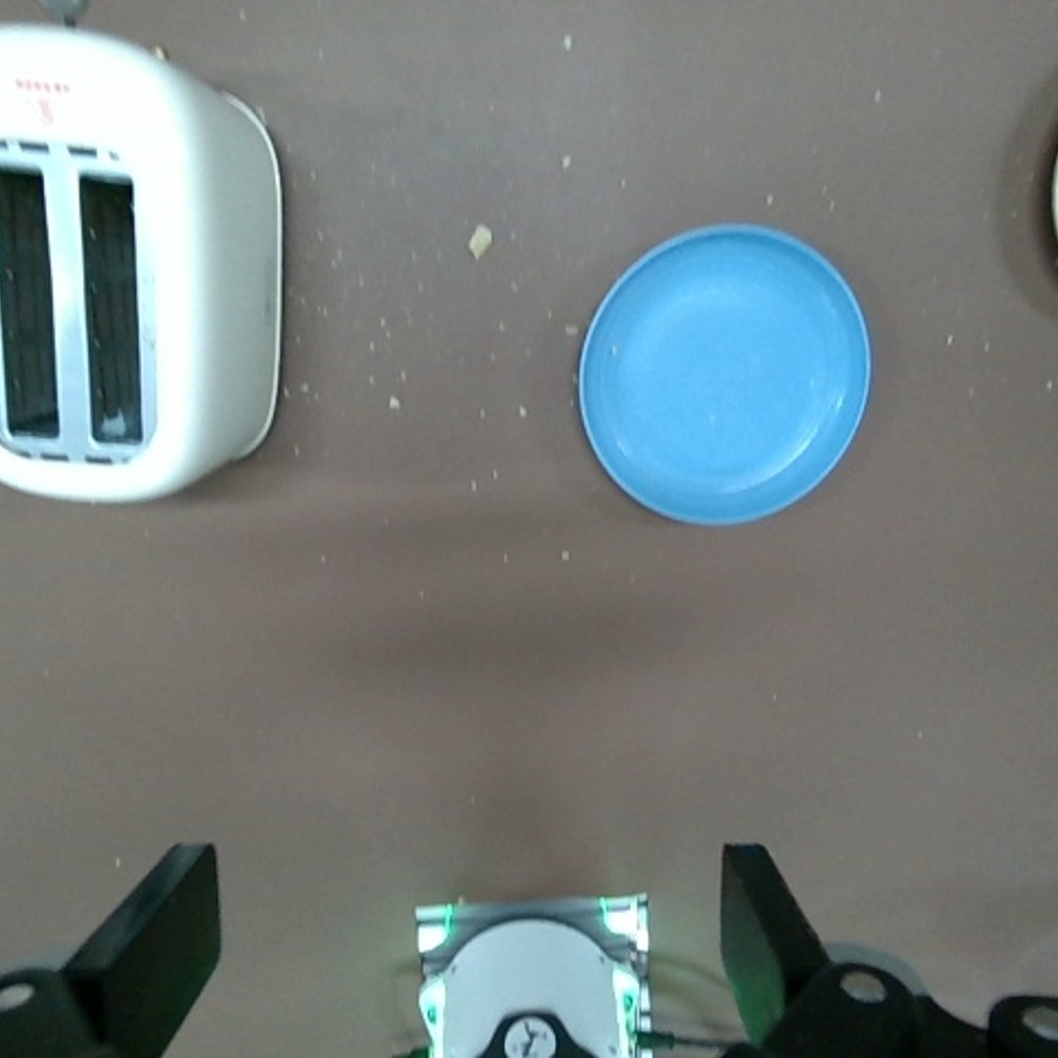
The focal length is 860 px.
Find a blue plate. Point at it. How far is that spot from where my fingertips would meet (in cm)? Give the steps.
Where the fingertips would meet: at (474, 861), depth: about 16.4 cm
Blue plate: at (724, 364), depth: about 58.9 cm
Ahead = object depth - fingertip depth = 58.9 - 16.4 = 42.5 cm
Right of the fingertips: about 14.5 cm
Down from the fingertips: about -18.2 cm
Total distance = sqrt(ahead^2 + right^2 + down^2) = sqrt(42.5^2 + 14.5^2 + (-18.2)^2) = 48.5 cm
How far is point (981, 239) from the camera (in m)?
0.58
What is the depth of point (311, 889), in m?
0.70
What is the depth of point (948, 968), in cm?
75.1
